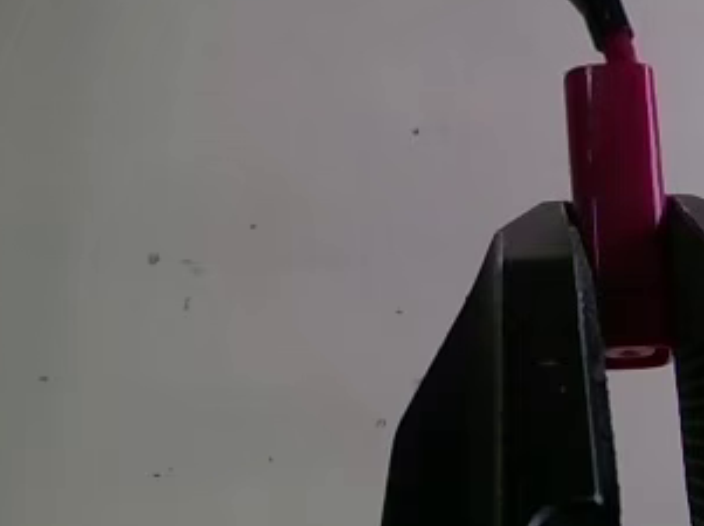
If you faced the camera, which of your ears, left or right, would be farther from the cap at (613,153)?
[A] right
[B] left
Answer: A
Is the cap at (613,153)'s pixel x-coordinate greater than half the image width?
[A] yes
[B] no
Answer: A
